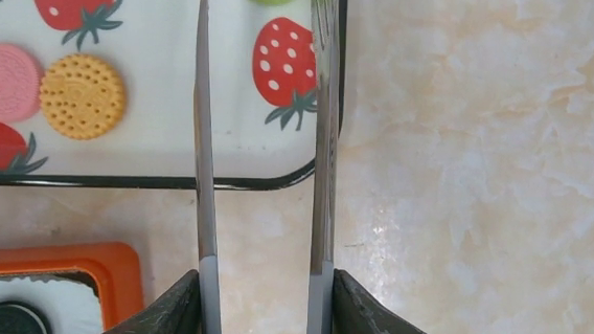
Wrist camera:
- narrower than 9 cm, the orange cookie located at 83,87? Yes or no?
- yes
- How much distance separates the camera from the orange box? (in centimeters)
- roughly 24.0 cm
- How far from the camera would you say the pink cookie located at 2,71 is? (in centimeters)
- roughly 26.2 cm
